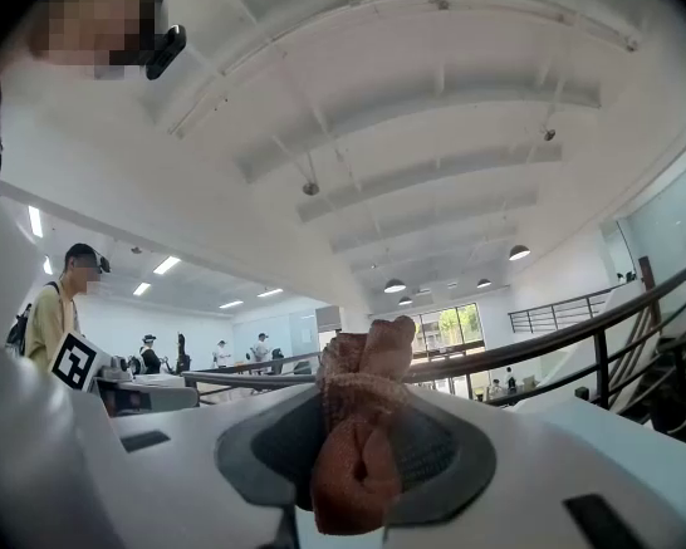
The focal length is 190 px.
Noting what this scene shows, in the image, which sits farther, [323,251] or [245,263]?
[323,251]

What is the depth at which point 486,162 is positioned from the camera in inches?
101.39

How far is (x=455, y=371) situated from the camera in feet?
2.214

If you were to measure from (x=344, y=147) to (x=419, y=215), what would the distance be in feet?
7.499

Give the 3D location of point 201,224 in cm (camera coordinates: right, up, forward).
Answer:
(-160.7, 58.9, 188.8)

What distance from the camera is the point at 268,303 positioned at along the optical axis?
5864 mm

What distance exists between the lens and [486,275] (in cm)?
528.6

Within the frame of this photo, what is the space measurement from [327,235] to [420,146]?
2.708 m

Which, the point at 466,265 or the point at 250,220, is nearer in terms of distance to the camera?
the point at 250,220

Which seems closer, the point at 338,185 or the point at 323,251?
the point at 338,185

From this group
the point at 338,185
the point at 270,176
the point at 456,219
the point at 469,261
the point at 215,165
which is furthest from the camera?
the point at 469,261

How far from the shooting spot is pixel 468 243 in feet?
14.860

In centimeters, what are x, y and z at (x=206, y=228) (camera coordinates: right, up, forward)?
(-157.8, 55.5, 194.6)

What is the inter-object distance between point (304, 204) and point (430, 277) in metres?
4.618

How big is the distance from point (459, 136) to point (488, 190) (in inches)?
61.22

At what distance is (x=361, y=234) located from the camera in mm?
4492

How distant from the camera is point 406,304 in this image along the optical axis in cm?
655.5

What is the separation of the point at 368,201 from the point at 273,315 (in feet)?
14.277

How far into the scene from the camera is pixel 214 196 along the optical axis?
2085mm

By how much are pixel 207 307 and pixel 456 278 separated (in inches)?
323.59

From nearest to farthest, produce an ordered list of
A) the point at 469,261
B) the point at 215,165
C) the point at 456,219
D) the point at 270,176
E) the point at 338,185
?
1. the point at 215,165
2. the point at 270,176
3. the point at 338,185
4. the point at 456,219
5. the point at 469,261

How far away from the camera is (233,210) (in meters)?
2.340

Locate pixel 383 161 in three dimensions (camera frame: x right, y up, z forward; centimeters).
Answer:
(63.2, 183.9, 279.8)
